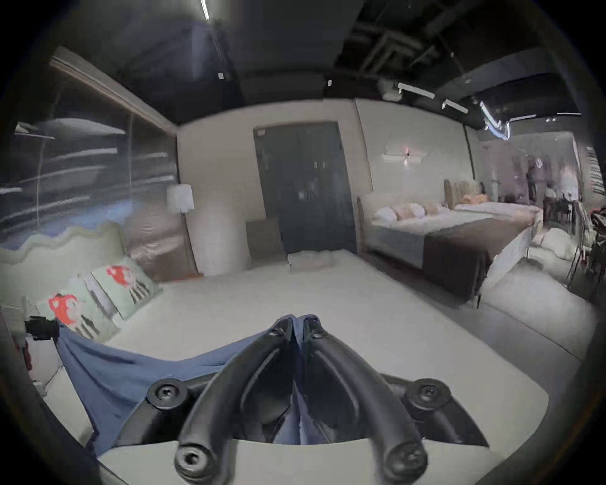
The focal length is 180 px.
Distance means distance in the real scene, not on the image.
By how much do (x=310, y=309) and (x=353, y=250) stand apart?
2584 millimetres

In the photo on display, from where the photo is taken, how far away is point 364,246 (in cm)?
303.3

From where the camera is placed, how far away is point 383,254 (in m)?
2.56

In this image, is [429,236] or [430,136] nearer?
[429,236]

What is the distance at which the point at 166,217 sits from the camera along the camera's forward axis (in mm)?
2045

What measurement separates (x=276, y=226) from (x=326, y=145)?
174.7cm

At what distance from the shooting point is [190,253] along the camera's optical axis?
102.85 inches

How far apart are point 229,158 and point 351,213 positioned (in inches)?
87.73

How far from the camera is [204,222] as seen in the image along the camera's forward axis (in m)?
2.63

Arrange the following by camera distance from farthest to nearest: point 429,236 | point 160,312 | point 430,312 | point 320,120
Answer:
point 320,120 > point 429,236 > point 160,312 > point 430,312

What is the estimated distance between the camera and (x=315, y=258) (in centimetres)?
118.4

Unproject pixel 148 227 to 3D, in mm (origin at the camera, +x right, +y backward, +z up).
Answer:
(-1845, -1627, 192)

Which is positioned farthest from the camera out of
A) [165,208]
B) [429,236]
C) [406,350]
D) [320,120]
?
[320,120]

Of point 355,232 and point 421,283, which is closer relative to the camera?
point 421,283

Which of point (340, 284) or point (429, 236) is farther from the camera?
point (429, 236)

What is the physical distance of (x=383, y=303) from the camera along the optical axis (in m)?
0.62

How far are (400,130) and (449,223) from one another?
88.76 inches

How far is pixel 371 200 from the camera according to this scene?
2767 millimetres

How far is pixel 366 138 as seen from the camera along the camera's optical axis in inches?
107.57

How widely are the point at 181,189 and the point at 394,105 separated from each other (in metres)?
4.08

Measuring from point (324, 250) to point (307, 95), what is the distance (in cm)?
269.8

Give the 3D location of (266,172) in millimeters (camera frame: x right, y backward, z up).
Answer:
(-571, -2662, 1116)

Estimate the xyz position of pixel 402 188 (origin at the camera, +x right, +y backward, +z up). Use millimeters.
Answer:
(1905, -2986, 1059)
